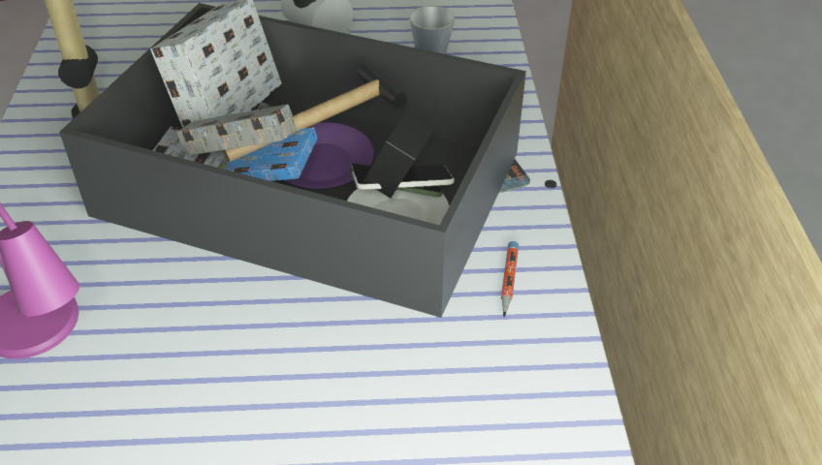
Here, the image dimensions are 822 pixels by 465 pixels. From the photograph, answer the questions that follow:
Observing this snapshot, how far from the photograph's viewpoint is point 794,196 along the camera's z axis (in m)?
2.876

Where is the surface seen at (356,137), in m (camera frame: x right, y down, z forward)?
(-0.095, -0.166, 1.532)

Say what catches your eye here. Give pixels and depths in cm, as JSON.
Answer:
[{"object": "box", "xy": [278, 157], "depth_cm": 130.7}]

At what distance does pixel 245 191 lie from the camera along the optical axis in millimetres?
1233

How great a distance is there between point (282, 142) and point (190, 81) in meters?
0.176

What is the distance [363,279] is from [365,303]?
3.8 centimetres

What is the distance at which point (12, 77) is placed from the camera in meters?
3.349

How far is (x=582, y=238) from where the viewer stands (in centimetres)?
217.0

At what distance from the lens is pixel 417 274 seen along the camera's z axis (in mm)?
1219

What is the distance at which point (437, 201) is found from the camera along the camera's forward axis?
55.68 inches

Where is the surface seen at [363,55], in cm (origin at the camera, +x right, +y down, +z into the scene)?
(-8.0, -30.1, 149.6)

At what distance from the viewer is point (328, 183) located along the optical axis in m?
1.450

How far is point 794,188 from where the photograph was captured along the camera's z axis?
2904 millimetres

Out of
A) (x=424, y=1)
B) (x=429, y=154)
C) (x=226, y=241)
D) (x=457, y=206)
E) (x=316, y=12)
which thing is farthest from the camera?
(x=424, y=1)

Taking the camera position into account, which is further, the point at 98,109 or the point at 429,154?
the point at 429,154

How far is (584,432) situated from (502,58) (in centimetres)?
86.5

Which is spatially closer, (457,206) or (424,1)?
(457,206)

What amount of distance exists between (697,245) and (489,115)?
39.9 centimetres
